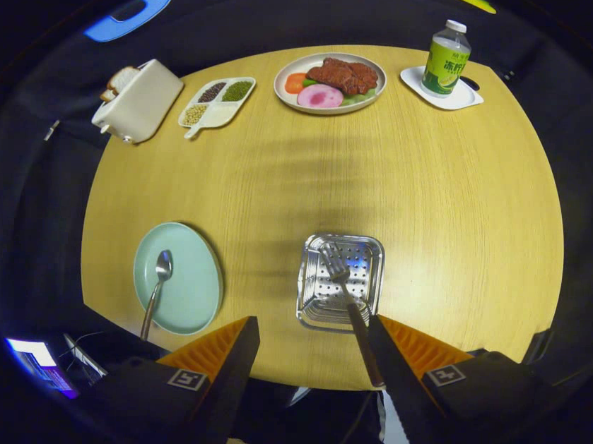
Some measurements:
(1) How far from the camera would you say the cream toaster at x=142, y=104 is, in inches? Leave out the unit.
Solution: 15.2
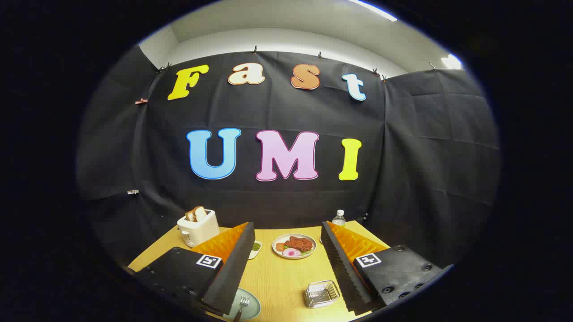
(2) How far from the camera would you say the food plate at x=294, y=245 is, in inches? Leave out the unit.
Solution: 23.5
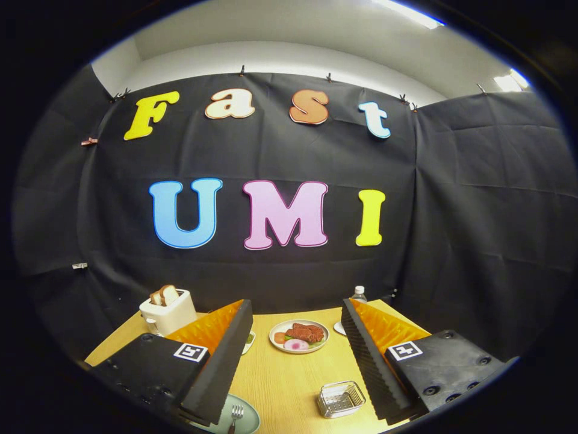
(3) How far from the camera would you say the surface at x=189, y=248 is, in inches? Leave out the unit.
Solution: 29.6
